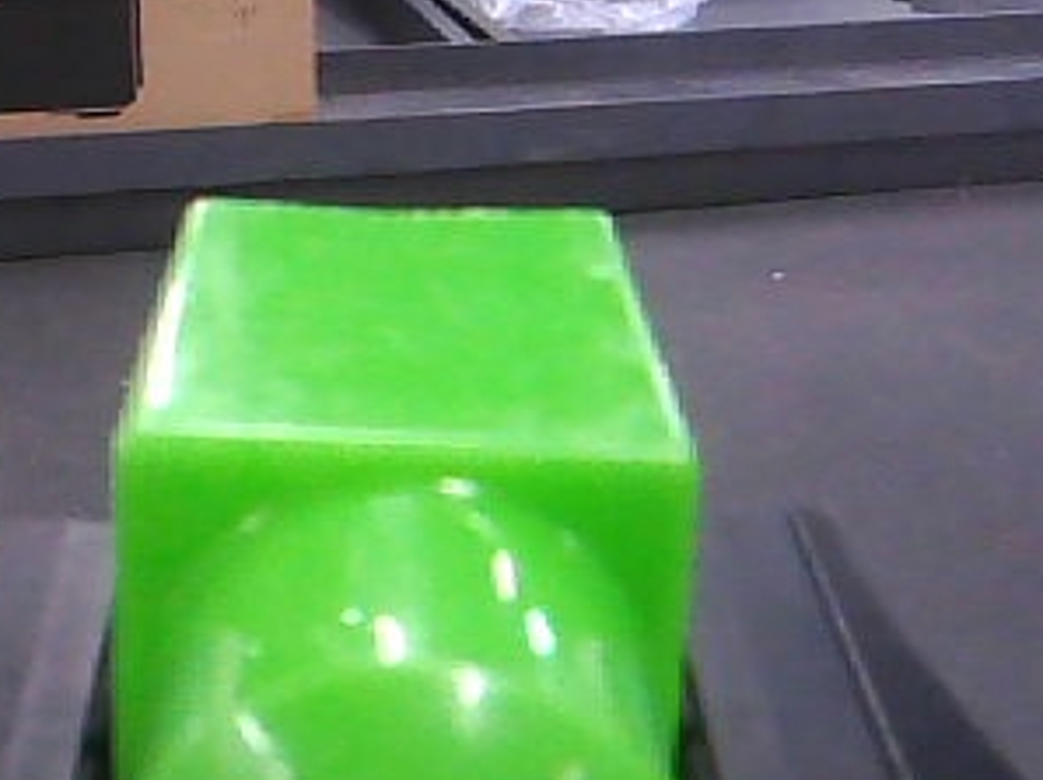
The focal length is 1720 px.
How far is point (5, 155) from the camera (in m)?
0.970
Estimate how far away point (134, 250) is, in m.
1.019
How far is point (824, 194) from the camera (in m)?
1.132
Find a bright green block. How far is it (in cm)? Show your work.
Location: (407, 473)
Edge pixels: (117, 627), (684, 627)
Span in the image = 684 - 117 = 567 px
Actual span ≈ 3.0 cm
Depth = focal length × actual span / span in the image = 1720 × 3.0 / 567 = 9.1 cm
